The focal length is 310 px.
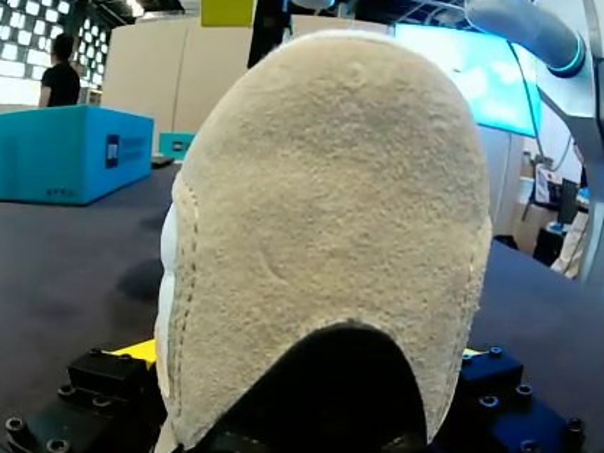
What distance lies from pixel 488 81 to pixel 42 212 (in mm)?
2130

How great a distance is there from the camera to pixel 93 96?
323.9 cm

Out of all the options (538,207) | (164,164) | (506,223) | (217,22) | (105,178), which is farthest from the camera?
(506,223)

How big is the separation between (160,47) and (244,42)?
2.395 feet

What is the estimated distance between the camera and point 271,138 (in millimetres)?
55

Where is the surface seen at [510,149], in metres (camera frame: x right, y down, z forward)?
(1.982, -0.717, 2.356)

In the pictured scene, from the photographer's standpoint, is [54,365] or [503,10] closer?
[54,365]

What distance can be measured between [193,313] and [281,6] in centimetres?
20.0

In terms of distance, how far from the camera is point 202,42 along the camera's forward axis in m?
2.013

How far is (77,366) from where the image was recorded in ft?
0.191

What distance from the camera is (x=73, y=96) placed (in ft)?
4.674

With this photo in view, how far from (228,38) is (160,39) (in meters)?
0.610

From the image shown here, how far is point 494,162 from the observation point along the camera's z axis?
2359 millimetres

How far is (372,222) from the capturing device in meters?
0.055

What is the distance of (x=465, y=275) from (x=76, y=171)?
44.6 centimetres

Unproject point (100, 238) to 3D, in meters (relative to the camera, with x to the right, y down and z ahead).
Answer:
(-0.199, 0.012, 0.257)

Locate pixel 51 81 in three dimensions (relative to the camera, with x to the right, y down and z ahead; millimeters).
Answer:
(-1509, -866, 1224)

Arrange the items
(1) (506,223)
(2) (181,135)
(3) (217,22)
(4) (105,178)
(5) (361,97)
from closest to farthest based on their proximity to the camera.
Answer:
(5) (361,97), (3) (217,22), (4) (105,178), (2) (181,135), (1) (506,223)

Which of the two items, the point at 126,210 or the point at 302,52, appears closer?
the point at 302,52

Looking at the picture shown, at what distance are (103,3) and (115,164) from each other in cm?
678.9

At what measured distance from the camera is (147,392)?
6.7 centimetres

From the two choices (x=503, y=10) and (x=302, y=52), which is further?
(x=503, y=10)

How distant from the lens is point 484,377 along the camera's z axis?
0.065 m
